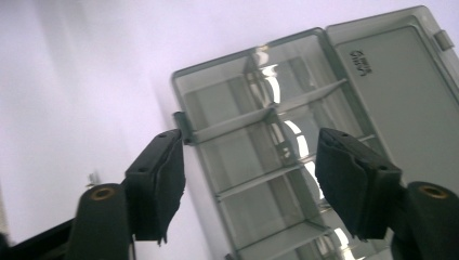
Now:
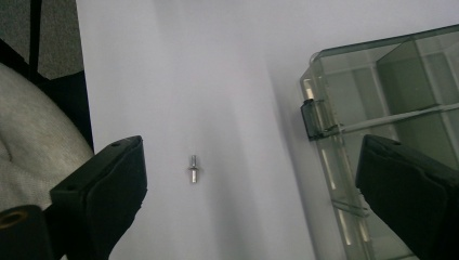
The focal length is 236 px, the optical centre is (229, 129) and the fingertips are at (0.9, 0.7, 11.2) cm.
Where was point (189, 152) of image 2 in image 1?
[87, 171]
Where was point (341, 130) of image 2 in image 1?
[198, 135]
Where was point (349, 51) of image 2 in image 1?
[202, 68]
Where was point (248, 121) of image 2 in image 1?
[138, 135]
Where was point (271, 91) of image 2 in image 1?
[155, 104]
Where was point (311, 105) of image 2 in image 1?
[178, 117]
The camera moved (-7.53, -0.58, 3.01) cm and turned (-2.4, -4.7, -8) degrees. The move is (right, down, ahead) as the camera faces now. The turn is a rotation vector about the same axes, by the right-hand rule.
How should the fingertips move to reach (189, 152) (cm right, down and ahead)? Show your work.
In image 1: (87, 171)
Lens distortion: small
Without the rotation = (87, 171) rotated by (2.4, 4.7, 8) degrees = (109, 141)
Shift in x = 109 - 189 = -80 px
Pixels from centre = 109 - 229 = -120 px
Depth = (focal length * move right - pixels from centre * move ahead) / shift = (236 * (-7.53) - (-120) * 3.01) / (-80) = (-1777.08 - (-361.2)) / (-80) = -1415.88 / (-80) = 17.7 cm
Right of the camera = (x - centre x) * depth / focal length = (189 - 229) * 17.7 / 236 = -3.0 cm
Down from the camera = (y - centre y) * depth / focal length = (152 - 129) * 17.7 / 236 = 1.7 cm
From the fingertips = (right, down, depth) - fingertips = (-3.0, 1.7, 17.7) - (0.9, 0.7, 11.2) = (-3.9, 1.0, 6.5) cm
Between the fingers? no
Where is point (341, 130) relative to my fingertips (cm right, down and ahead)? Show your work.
In image 1: (198, 135)
Lens distortion: small
Without the rotation = (198, 135) rotated by (2.4, 4.7, 8) degrees = (218, 122)
Shift in x = 218 - 341 = -123 px
Pixels from centre = 218 - 229 = -11 px
Depth = (focal length * move right - pixels from centre * move ahead) / shift = (236 * (-7.53) - (-11) * 3.01) / (-123) = (-1777.08 - (-33.11)) / (-123) = -1743.97 / (-123) = 14.2 cm
Right of the camera = (x - centre x) * depth / focal length = (341 - 229) * 14.2 / 236 = 6.7 cm
Down from the camera = (y - centre y) * depth / focal length = (130 - 129) * 14.2 / 236 = 0.1 cm
From the fingertips = (right, down, depth) - fingertips = (6.7, 0.1, 14.2) - (0.9, 0.7, 11.2) = (5.8, -0.6, 3.0) cm
Between the fingers? no
